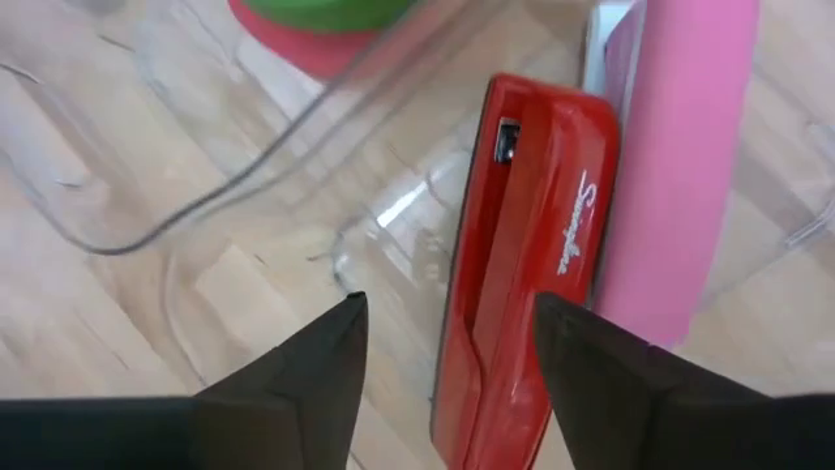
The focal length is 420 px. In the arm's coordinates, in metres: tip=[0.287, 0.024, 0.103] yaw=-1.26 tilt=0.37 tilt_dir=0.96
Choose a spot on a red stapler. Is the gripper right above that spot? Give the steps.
Red stapler: pixel (522, 263)
Spot straight below the gripper: (480, 269)
Offset right in the picture: about 0.018 m
Offset up in the picture: about 0.006 m
Picture right, in the arm's axes = (cos(yaw), sin(yaw)) = (cos(-1.26), sin(-1.26)) = (0.306, -0.952)
Picture up, in the arm's axes = (-sin(yaw), cos(yaw)) = (0.952, 0.306)
Move = offset right * picture right + offset up * picture up = 0.018 * (0.306, -0.952) + 0.006 * (0.952, 0.306) = (0.011, -0.015) m
New position = tip + move = (0.287, 0.024) + (0.011, -0.015) = (0.298, 0.009) m
Length of the move = sqrt(0.011^2 + (-0.015)^2) = 0.019 m
Lined up (within 0.02 m)? 0.019 < 0.02, so yes
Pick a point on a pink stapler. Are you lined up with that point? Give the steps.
Pink stapler: pixel (672, 171)
Spot straight below the gripper: (480, 269)
Offset right in the picture: about 0.065 m
Offset up in the picture: about 0.038 m
Picture right, in the arm's axes = (cos(yaw), sin(yaw)) = (cos(-1.26), sin(-1.26)) = (0.306, -0.952)
Picture up, in the arm's axes = (-sin(yaw), cos(yaw)) = (0.952, 0.306)
Move = offset right * picture right + offset up * picture up = 0.065 * (0.306, -0.952) + 0.038 * (0.952, 0.306) = (0.056, -0.050) m
New position = tip + move = (0.287, 0.024) + (0.056, -0.050) = (0.343, -0.026) m
Length of the move = sqrt(0.056^2 + (-0.050)^2) = 0.075 m
Lined up (within 0.02 m)? 0.075 >= 0.02, so no
